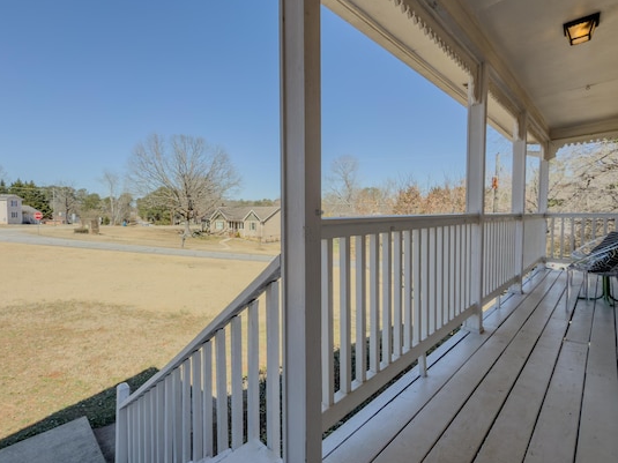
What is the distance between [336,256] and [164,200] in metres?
4.41

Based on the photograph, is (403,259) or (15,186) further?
(15,186)

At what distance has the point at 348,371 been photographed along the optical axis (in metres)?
1.30

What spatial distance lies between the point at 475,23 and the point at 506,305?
2.69m

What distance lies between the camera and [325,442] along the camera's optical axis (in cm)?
129

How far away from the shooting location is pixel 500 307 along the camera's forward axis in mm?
3299

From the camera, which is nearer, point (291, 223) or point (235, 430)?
point (291, 223)

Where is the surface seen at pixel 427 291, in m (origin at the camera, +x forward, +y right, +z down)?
(1.90, 0.71, 0.36)

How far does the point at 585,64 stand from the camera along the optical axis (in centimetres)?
297

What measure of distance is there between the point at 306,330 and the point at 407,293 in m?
0.88

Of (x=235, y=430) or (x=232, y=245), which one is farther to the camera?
(x=232, y=245)

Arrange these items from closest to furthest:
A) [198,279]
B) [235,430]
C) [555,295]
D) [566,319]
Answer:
[235,430]
[566,319]
[555,295]
[198,279]

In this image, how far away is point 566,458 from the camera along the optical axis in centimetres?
124

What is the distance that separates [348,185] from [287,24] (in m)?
0.88

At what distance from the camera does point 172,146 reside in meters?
5.78

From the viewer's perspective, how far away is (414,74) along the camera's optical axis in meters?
2.80

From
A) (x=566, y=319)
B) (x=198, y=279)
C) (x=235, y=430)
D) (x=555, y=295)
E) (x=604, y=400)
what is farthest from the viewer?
(x=198, y=279)

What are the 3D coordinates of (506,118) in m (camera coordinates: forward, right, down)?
(4.42, 2.73, -1.58)

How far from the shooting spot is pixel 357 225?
1.28 m

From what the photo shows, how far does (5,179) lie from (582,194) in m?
13.5

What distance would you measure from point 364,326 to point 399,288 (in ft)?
1.23

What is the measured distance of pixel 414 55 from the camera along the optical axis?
2.45 metres

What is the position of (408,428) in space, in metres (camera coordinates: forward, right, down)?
(1.39, 0.43, 0.87)
